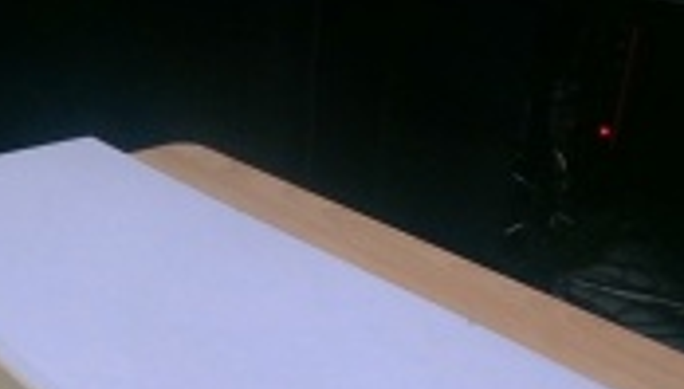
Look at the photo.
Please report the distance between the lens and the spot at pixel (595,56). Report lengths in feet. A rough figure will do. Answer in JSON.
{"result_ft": 7}
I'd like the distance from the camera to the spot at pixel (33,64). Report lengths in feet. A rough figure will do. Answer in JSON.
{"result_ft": 4}
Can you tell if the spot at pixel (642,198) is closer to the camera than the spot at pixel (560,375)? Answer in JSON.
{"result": false}
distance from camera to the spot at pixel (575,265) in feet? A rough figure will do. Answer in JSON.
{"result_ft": 7}
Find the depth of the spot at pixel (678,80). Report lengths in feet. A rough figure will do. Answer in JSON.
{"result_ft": 6}
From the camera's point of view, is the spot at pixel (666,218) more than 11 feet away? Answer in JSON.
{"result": false}
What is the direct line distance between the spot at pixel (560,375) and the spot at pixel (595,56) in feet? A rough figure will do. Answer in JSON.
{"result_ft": 6}
